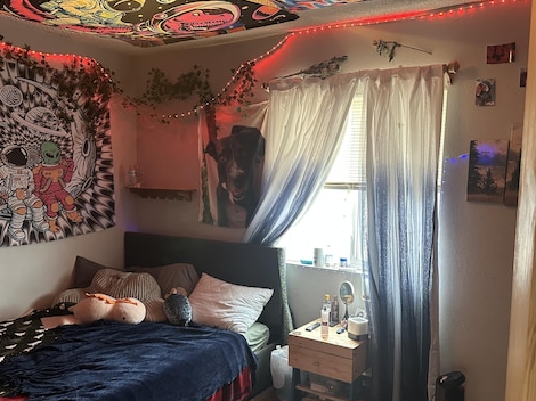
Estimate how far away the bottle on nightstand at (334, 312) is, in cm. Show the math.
Edge pixels: (334, 295), (335, 325)
Physical size: about 20.7 cm
Size in pixels = sqrt((335 - 334)^2 + (325 - 295)^2) = 30 px
Focal length: about 500 px
Distance = focal length * physical size / size in pixels = 500 * 20.7 / 30 = 345.0 cm
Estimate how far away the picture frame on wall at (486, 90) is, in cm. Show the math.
Edge pixels: (485, 79), (485, 106)
Physical size: about 16.0 cm
Size in pixels = 106 - 79 = 27 px
Distance = focal length * physical size / size in pixels = 500 * 16.0 / 27 = 296.3 cm
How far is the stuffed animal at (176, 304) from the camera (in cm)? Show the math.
Edge pixels: (178, 287), (178, 325)
Physical size: about 27.3 cm
Size in pixels = 325 - 287 = 38 px
Distance = focal length * physical size / size in pixels = 500 * 27.3 / 38 = 359.2 cm
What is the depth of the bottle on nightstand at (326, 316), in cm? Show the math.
Edge pixels: (326, 294), (324, 339)
Physical size: about 30.0 cm
Size in pixels = sqrt((326 - 324)^2 + (339 - 294)^2) = 45 px
Distance = focal length * physical size / size in pixels = 500 * 30.0 / 45 = 333.3 cm
